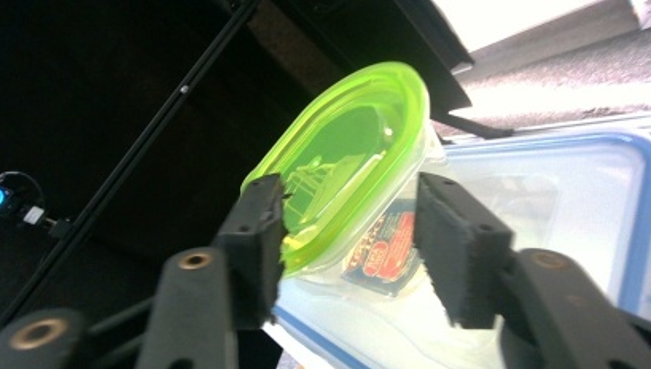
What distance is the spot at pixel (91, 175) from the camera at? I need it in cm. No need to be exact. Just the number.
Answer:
100
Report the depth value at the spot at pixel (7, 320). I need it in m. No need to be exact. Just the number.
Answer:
0.88
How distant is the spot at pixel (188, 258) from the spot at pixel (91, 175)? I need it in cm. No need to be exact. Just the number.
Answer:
114
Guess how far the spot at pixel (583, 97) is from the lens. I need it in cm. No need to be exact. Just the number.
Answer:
122
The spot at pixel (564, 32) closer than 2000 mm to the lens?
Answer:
Yes
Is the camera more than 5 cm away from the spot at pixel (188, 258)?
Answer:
Yes
